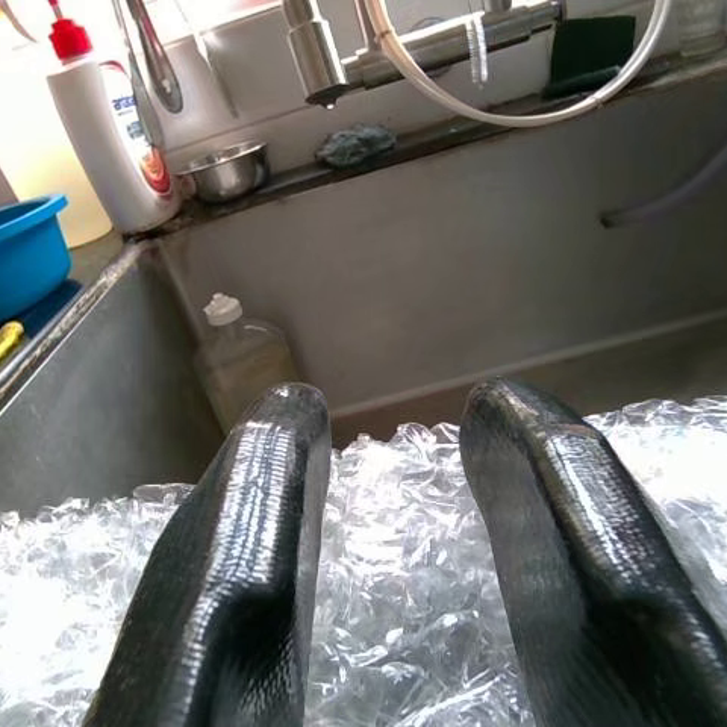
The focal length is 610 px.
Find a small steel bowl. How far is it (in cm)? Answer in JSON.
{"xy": [224, 174], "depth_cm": 49.9}
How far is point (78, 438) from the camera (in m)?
0.339
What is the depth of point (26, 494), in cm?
28.9
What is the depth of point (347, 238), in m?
0.524
